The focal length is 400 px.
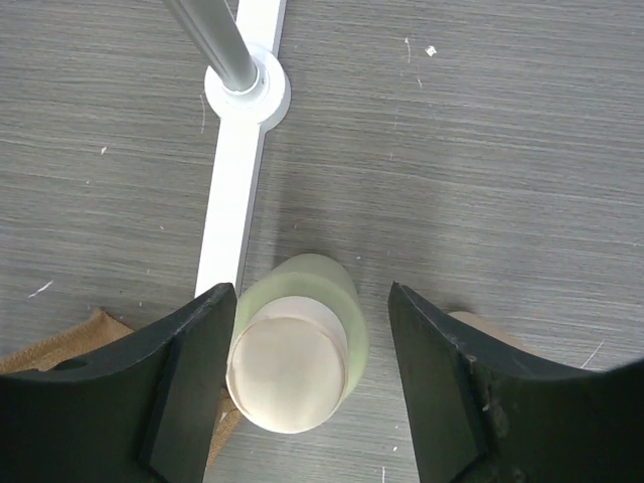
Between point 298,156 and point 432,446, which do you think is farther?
point 298,156

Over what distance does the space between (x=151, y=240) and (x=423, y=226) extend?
8.25 inches

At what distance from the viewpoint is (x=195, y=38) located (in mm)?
184

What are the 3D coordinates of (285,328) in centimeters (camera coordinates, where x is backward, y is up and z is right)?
(-14.7, -3.1, -1.2)

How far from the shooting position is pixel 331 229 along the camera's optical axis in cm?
30.1

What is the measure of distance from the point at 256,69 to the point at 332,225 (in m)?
0.120

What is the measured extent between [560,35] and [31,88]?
40.1 centimetres

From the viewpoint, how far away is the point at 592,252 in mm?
291

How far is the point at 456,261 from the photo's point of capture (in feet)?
0.975

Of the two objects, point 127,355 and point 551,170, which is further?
point 551,170

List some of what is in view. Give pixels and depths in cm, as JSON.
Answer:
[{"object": "green bottle", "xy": [301, 342], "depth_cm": 14.7}]

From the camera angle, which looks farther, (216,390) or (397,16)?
(397,16)

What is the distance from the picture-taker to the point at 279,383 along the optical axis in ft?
0.487

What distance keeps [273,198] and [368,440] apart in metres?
0.203

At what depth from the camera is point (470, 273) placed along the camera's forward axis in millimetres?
297

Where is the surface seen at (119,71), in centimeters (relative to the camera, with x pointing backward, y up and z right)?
(-30.1, 13.4, -15.2)

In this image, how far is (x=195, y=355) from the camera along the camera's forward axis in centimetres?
10.6

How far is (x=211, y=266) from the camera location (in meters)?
0.286
